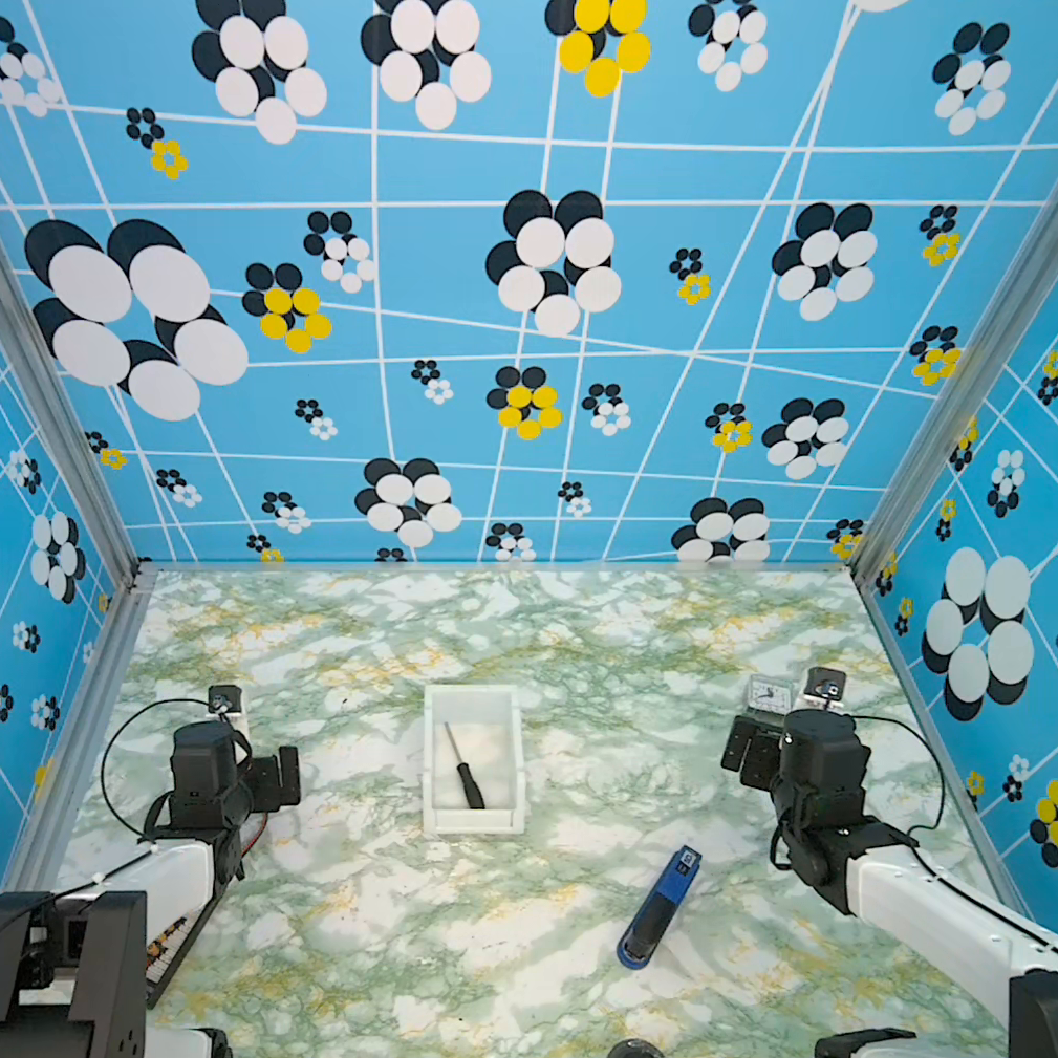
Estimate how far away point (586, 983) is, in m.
0.831
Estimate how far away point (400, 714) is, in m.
1.054
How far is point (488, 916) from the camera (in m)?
0.882
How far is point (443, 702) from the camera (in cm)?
98.7
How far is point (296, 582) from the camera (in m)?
1.216
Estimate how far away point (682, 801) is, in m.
0.971
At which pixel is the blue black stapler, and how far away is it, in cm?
(637, 943), 81.7 cm
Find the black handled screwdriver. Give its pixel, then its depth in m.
(475, 796), 0.961 m
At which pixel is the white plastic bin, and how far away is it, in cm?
(484, 720), 106.3 cm
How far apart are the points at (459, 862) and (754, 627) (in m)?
0.573
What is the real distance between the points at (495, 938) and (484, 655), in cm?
40.0
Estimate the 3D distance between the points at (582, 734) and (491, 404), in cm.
46.4
